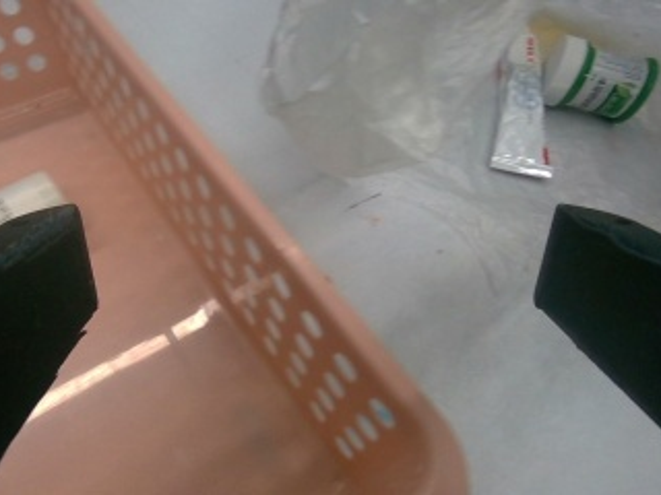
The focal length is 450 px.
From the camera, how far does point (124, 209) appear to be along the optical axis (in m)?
0.217

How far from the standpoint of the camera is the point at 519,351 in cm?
20.8

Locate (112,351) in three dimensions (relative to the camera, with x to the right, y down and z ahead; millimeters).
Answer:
(-92, 44, 181)

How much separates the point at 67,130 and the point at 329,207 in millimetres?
153

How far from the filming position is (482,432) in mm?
188

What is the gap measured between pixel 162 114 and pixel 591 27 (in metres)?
0.353

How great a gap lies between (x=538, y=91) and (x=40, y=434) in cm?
31.9

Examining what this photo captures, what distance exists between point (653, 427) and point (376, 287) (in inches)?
5.07

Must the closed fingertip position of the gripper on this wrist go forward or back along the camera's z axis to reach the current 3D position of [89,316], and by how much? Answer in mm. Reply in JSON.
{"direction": "back", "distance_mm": 30}

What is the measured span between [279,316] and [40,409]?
0.107m

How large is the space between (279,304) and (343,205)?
0.353 ft

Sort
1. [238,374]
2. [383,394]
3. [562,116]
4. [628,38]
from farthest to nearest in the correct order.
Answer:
[628,38], [562,116], [238,374], [383,394]

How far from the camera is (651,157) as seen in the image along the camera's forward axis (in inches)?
11.37

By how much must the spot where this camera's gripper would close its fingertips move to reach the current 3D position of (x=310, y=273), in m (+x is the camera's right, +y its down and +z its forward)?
(-0.001, 0.011, 0.014)

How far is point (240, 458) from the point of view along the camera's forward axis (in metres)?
0.167

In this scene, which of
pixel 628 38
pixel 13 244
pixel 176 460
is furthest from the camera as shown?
pixel 628 38

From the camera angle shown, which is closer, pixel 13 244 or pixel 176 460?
pixel 13 244

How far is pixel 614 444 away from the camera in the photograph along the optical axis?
7.58 inches

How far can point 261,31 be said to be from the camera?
0.305 meters

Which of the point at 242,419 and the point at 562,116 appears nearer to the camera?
the point at 242,419

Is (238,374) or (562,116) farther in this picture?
(562,116)

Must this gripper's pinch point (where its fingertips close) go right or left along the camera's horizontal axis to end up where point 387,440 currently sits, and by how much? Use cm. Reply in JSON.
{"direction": "right", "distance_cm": 1.9}

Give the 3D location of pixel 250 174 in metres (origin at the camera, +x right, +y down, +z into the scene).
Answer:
(-0.043, -0.040, 0.240)

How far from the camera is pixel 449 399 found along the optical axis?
0.631 ft

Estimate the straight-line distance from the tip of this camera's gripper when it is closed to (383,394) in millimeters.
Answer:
45

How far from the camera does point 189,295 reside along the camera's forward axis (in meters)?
0.198

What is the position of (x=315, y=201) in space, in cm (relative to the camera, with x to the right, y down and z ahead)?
(-0.9, -2.4, 23.6)
